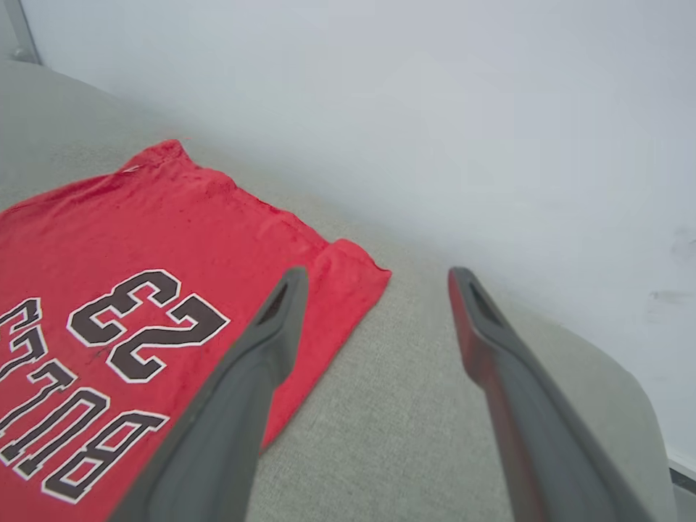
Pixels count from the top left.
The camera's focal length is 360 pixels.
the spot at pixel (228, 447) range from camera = 6 cm
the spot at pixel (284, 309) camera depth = 9 cm
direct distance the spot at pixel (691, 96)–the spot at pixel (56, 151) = 72 cm
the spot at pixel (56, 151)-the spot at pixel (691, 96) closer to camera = the spot at pixel (691, 96)
